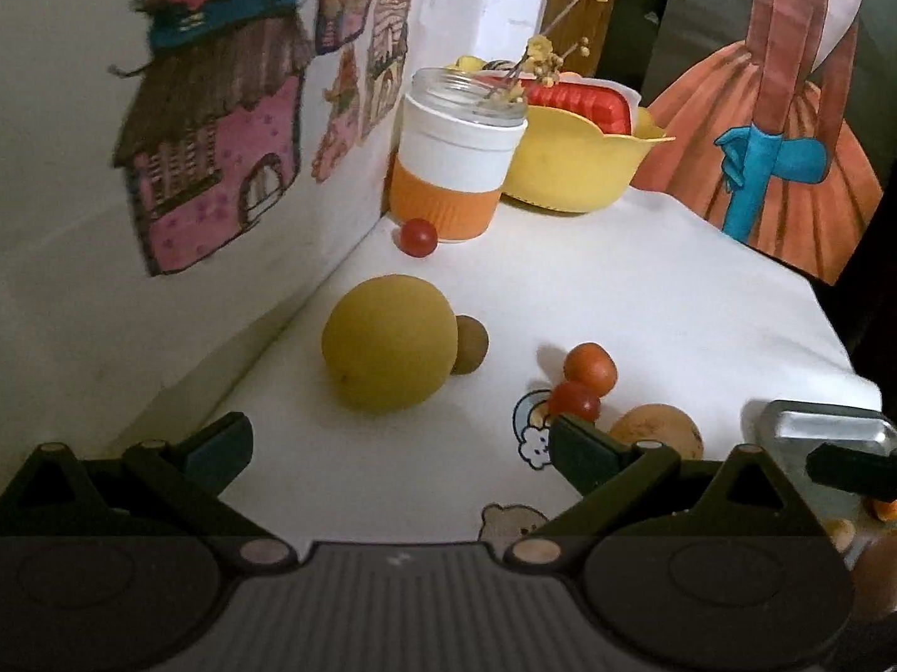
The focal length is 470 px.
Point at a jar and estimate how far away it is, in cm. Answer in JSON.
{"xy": [460, 137], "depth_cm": 27.2}
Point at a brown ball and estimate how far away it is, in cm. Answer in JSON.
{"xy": [474, 340], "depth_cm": 22.4}
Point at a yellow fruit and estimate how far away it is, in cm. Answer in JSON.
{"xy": [390, 335], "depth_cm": 18.0}
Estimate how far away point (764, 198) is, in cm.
64.3
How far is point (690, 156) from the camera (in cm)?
66.0
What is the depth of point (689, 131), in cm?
63.7
